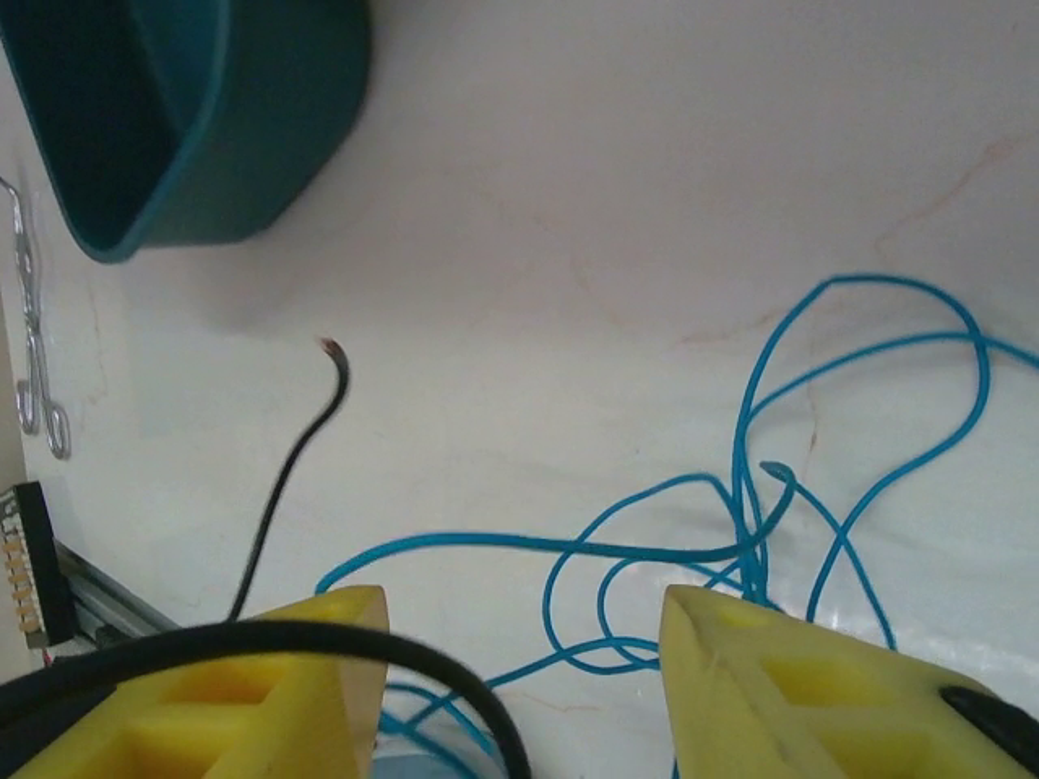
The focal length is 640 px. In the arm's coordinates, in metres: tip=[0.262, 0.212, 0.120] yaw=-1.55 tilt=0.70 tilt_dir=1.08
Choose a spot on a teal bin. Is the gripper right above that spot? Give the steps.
Teal bin: at (124, 104)
Spot straight below the gripper: (749, 467)
Offset right in the image ≈ -0.300 m
Offset up in the image ≈ 0.141 m
Image right, in the arm's axes = (cos(yaw), sin(yaw)) = (cos(-1.55), sin(-1.55)) = (0.021, -1.000)
Image up, in the arm's axes = (-sin(yaw), cos(yaw)) = (1.000, 0.021)
Move = offset right · image right + offset up · image up = -0.300 · (0.021, -1.000) + 0.141 · (1.000, 0.021) = (0.135, 0.303) m
Target = tip + move = (0.262, 0.212) + (0.135, 0.303) = (0.397, 0.515) m
Distance to move = √(0.135² + 0.303²) = 0.332 m
Lined up (within 0.02 m)? 0.332 ≥ 0.02, so no
